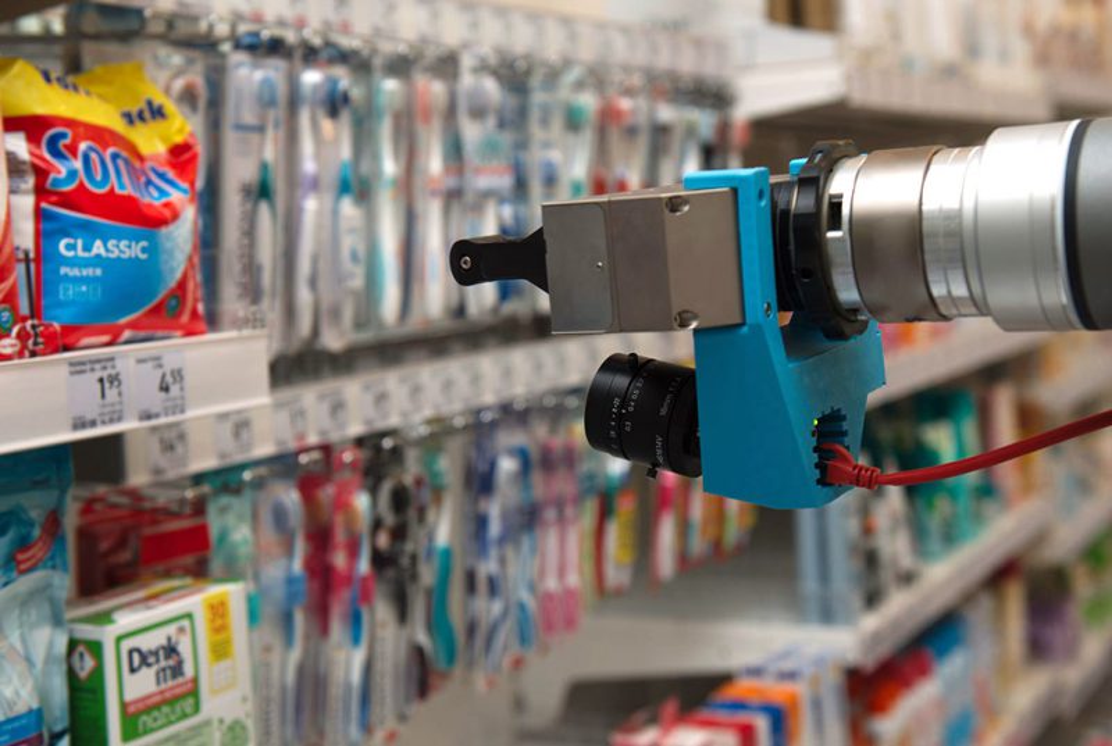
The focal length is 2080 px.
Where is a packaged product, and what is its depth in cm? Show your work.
Location: (164, 670)
Opposite edges: (70, 695), (249, 646)
Apparent size = sqrt((249 - 70)^2 + (695 - 646)^2) = 186 px
True size: about 11.8 cm
Depth = focal length * true size / apparent size = 2080 * 11.8 / 186 = 132.0 cm
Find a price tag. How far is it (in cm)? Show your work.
Location: (96, 392)
Opposite edges: (92, 428), (103, 356)
Apparent size = sqrt((103 - 92)^2 + (428 - 356)^2) = 73 px
True size: about 4.4 cm
Depth = focal length * true size / apparent size = 2080 * 4.4 / 73 = 125.4 cm
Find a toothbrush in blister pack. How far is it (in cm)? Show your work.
Location: (250, 185)
Opposite edges: (245, 327), (256, 35)
Apparent size = sqrt((256 - 245)^2 + (327 - 35)^2) = 292 px
True size: about 21.7 cm
Depth = focal length * true size / apparent size = 2080 * 21.7 / 292 = 154.6 cm
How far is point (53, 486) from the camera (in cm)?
132.0
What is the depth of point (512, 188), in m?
1.83
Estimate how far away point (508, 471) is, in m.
1.82
